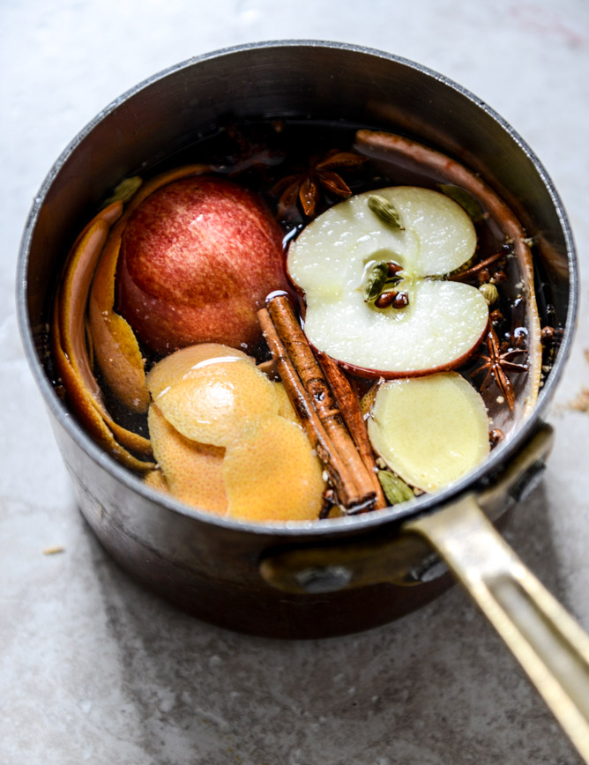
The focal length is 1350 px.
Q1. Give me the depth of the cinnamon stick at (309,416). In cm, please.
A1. 47.0 centimeters

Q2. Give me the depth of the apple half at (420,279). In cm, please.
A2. 49.4 centimeters

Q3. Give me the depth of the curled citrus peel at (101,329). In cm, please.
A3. 48.4 centimeters

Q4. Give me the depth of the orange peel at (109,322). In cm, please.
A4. 48.4 centimeters

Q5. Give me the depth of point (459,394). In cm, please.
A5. 47.4 centimeters

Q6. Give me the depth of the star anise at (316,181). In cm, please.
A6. 51.6 centimeters

